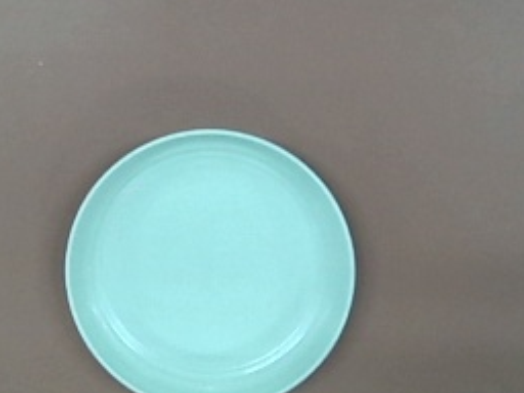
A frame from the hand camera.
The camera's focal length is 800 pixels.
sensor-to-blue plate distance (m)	0.562
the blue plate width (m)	0.198
